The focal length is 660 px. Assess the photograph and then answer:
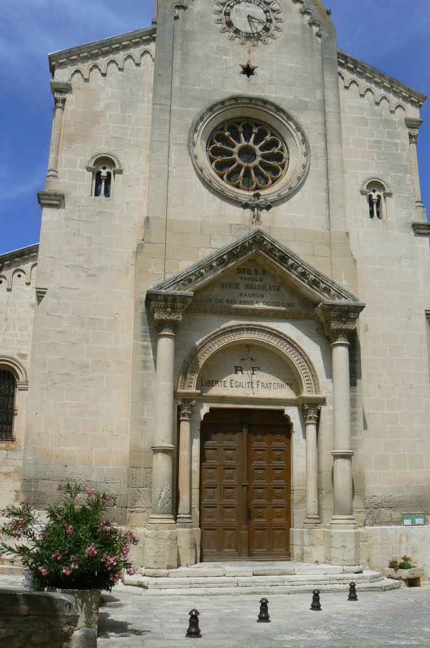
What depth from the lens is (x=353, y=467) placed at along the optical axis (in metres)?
16.5

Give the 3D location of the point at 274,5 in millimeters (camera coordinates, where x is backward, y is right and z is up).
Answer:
(-19828, 1784, 9507)

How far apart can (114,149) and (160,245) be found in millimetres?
3101

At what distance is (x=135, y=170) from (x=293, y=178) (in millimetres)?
4345

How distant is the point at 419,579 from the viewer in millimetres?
16125

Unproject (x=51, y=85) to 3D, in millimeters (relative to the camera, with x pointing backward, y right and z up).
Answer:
(-17922, -4412, 6443)

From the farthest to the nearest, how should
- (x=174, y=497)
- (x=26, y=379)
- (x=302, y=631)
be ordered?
(x=26, y=379) > (x=174, y=497) > (x=302, y=631)

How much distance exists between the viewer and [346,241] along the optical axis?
1806cm

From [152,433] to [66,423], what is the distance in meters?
2.09

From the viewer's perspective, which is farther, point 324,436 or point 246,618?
point 324,436

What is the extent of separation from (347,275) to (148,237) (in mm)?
5375

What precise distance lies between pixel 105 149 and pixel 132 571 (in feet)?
37.6

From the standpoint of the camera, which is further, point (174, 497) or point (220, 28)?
point (220, 28)

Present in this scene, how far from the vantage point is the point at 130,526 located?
1540 cm

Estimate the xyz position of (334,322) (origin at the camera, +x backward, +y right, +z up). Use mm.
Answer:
(-16562, 2973, 39)

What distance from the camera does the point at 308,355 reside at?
16922 millimetres

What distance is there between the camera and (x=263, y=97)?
18.8m

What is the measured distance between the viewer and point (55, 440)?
619 inches

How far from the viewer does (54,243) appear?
16875mm

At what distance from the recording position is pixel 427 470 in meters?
17.3

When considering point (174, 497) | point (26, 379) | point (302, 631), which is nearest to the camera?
point (302, 631)

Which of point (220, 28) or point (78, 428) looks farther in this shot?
point (220, 28)

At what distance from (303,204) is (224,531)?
8.87 m
